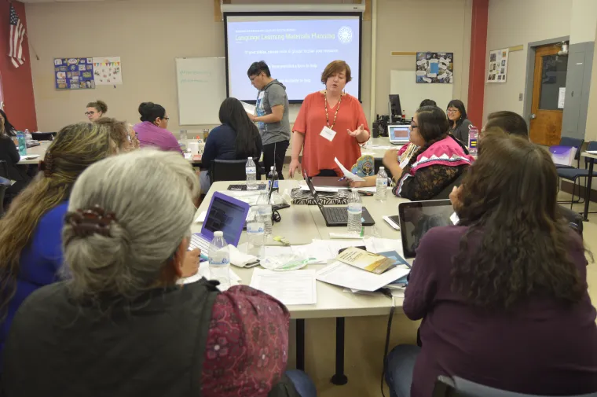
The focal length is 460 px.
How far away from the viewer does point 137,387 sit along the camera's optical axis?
0.82 meters

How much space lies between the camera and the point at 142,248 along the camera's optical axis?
0.84m

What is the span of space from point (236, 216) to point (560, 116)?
5.79 m

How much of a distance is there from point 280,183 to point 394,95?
3878 millimetres

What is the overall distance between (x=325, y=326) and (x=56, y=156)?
1.76 meters

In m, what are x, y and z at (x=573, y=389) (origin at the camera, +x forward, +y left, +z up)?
(1.11, -0.67, -0.47)

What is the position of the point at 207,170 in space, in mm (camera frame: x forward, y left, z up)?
(4344, 865, 262)

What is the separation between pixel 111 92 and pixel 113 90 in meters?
0.05

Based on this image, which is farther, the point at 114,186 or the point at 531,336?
the point at 531,336

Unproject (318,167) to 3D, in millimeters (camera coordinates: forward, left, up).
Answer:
(3506, -154, 242)

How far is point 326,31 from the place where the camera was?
24.1 ft

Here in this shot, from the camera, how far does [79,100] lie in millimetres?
7551

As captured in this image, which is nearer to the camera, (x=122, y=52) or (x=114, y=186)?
(x=114, y=186)

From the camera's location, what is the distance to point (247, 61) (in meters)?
7.36

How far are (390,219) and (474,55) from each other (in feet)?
21.1

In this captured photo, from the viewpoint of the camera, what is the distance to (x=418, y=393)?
1276mm

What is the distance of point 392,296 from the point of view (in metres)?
1.58

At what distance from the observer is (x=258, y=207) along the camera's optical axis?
7.47 ft

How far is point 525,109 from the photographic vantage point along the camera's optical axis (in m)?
6.68

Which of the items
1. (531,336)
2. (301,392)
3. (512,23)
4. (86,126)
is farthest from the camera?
(512,23)

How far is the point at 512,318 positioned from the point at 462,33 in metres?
7.67

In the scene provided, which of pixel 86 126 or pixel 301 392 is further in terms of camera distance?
pixel 86 126

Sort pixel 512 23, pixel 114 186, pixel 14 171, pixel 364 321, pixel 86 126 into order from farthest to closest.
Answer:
1. pixel 512 23
2. pixel 14 171
3. pixel 364 321
4. pixel 86 126
5. pixel 114 186
